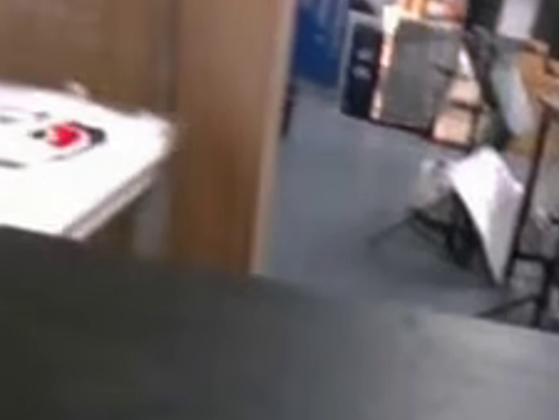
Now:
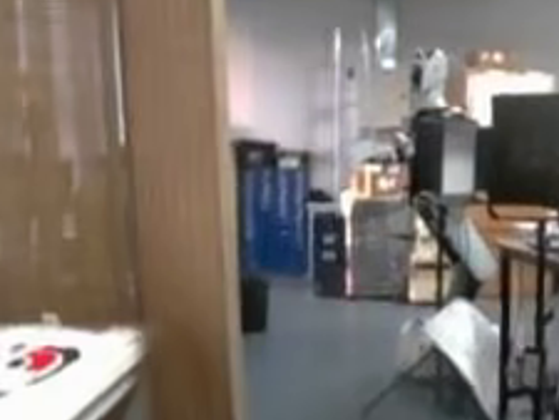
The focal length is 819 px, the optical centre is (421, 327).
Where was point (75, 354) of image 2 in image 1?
[101, 136]
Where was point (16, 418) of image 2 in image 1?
[31, 197]
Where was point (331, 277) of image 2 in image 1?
[360, 95]
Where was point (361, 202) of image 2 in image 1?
[405, 22]
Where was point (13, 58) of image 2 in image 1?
out of view
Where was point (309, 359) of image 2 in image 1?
[323, 176]
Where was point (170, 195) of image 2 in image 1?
out of view
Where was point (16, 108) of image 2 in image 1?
out of view
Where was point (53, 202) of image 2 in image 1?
out of view
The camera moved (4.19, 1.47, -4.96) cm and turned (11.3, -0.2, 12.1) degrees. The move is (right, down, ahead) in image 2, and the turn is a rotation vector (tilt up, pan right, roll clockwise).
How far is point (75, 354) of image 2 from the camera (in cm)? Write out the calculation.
In image 1: (101, 136)
Lens distortion: small
Without the rotation = (101, 136) rotated by (-11.3, 0.2, -12.1) degrees = (94, 369)
Parallax in x = 94 − 75 = 19 px
Pixels from centre = 94 − 421 = -327 px
Depth = (focal length × move right − pixels from centre × move ahead) ÷ parallax = (819 × 4.19 − (-327) × (-4.96)) ÷ 19 = (3431.61 − 1621.92) ÷ 19 = 1809.69 ÷ 19 = 95.2 cm
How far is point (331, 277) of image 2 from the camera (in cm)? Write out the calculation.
In image 1: (360, 95)
Lens distortion: small
Without the rotation = (360, 95) rotated by (-11.3, 0.2, -12.1) degrees = (336, 278)
Parallax in x = 336 − 331 = 5 px, too small to triangulate
Depth ≈ 680.0 cm
